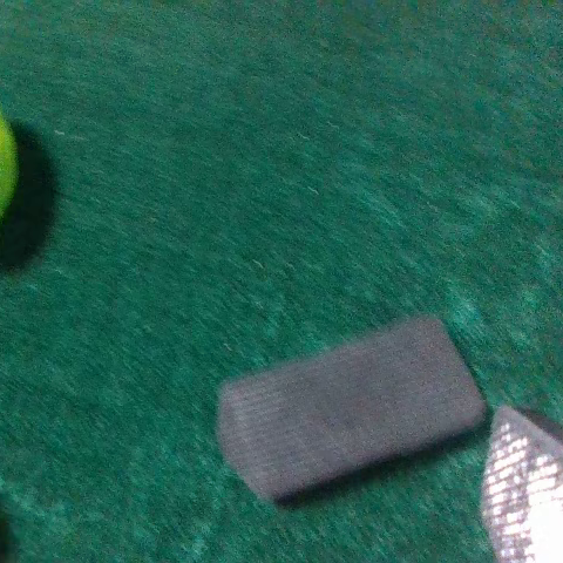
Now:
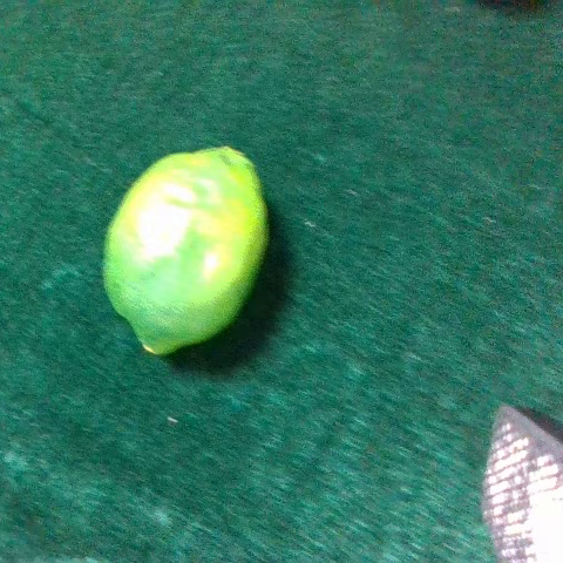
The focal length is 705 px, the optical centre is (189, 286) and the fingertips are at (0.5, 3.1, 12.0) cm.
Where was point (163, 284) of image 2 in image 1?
out of view
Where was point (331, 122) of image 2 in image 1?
[58, 54]
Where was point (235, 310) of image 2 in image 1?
out of view
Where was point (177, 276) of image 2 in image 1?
out of view
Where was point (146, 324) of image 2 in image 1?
out of view
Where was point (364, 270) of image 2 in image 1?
[112, 157]
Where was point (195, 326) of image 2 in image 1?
out of view
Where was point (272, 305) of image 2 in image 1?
[45, 203]
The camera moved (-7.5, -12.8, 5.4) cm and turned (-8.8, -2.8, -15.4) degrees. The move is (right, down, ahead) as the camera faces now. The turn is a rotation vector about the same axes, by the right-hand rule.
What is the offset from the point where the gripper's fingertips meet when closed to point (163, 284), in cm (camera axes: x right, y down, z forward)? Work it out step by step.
In image 1: out of view, so can't triangulate
Depth by eye ~ 26.7 cm
Right of the camera = (x - centre x) * depth / focal length = (163 - 189) * 26.7 / 705 = -1.0 cm
Down from the camera = (y - centre y) * depth / focal length = (284 - 286) * 26.7 / 705 = -0.1 cm
From the fingertips = (right, down, depth) - fingertips = (-1.0, -0.1, 26.7) - (0.5, 3.1, 12.0) = (-1.5, -3.2, 14.7) cm
Is that point where the fingertips would close? no
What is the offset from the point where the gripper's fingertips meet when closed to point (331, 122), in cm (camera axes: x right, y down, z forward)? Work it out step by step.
In image 1: (58, 54)
Lens distortion: small
With the camera's turn undone = (58, 54) rotated by (8.8, 2.8, 15.4) degrees = (171, -95)
Parallax in y = -95 - 122 = -217 px
Pixels from centre = -95 - 286 = -381 px
Depth = (focal length * move down - pixels from centre * move ahead) / parallax = (705 * (-12.8) - (-381) * 5.4) / (-217) = (-9024 - (-2057.4)) / (-217) = -6966.6 / (-217) = 32.1 cm
Right of the camera = (x - centre x) * depth / focal length = (331 - 189) * 32.1 / 705 = 6.5 cm
Down from the camera = (y - centre y) * depth / focal length = (122 - 286) * 32.1 / 705 = -7.5 cm
From the fingertips = (right, down, depth) - fingertips = (6.5, -7.5, 32.1) - (0.5, 3.1, 12.0) = (6.0, -10.6, 20.1) cm
Is that point where the fingertips would close? no
